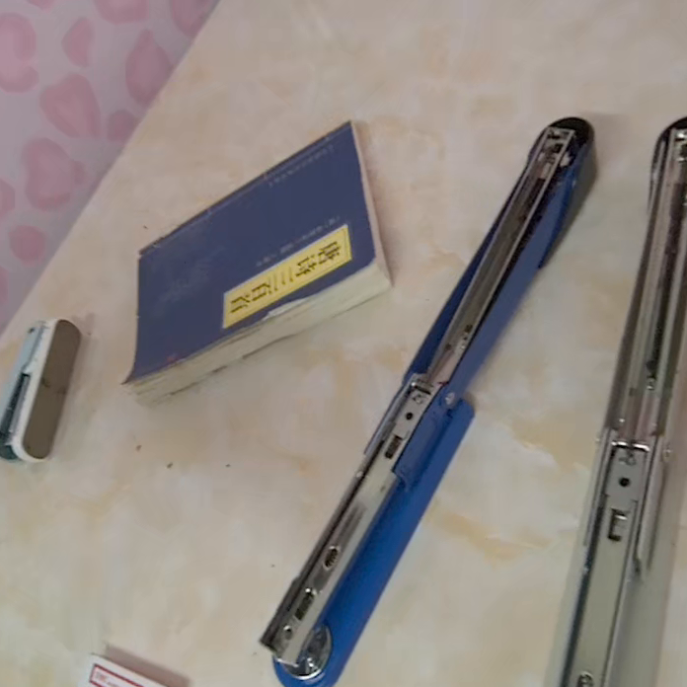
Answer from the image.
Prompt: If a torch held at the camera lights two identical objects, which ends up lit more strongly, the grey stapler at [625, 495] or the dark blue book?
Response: the grey stapler

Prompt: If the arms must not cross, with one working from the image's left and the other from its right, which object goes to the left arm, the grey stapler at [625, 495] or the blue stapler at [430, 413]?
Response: the blue stapler

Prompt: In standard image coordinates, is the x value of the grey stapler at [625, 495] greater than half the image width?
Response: yes

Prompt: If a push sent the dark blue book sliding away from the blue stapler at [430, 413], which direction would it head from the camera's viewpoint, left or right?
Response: left

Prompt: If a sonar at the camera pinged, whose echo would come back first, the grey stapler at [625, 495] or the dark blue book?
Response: the grey stapler

